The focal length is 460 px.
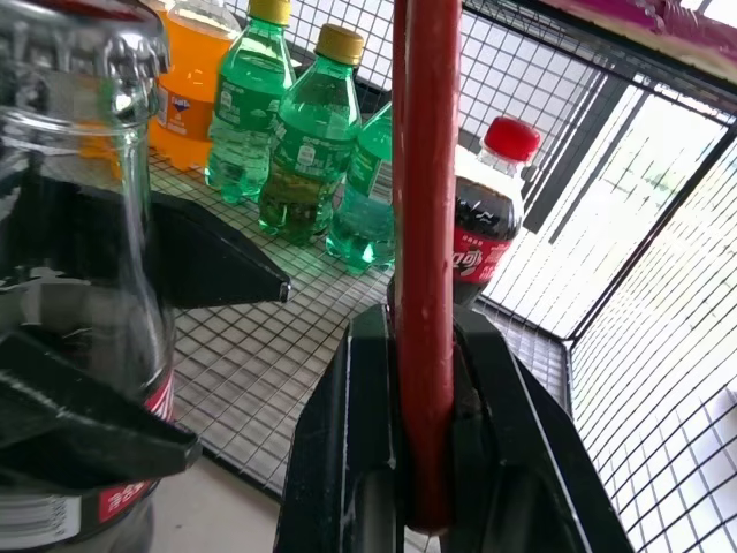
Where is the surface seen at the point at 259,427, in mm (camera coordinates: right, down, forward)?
(-51, 77, 225)

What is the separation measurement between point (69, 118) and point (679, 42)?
0.559 ft

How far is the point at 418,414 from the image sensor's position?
0.200ft

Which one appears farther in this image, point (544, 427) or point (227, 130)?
point (227, 130)

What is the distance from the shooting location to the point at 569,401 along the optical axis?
325 mm

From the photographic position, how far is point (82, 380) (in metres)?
0.084

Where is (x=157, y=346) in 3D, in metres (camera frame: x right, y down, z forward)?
(-0.057, 0.020, 0.125)

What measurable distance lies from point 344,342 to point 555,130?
28.40 inches

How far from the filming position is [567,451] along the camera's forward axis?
5.9cm

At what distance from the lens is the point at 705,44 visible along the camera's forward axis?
5.43 inches

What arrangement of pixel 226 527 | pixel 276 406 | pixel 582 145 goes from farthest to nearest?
pixel 582 145
pixel 276 406
pixel 226 527

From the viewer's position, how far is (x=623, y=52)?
15.4cm

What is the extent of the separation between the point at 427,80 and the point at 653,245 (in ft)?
1.162

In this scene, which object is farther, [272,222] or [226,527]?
[272,222]

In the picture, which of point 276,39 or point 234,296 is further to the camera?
point 276,39

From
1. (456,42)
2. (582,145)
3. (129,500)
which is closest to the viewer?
(456,42)

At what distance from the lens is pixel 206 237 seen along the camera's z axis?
0.435ft

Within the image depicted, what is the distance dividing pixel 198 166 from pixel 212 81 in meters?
0.073

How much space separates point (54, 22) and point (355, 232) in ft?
0.890

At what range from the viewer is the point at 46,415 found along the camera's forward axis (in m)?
0.077

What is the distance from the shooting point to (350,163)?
1.073 feet

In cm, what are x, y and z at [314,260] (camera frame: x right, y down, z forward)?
(-3.8, -1.1, 36.0)

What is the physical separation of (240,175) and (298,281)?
0.357 feet
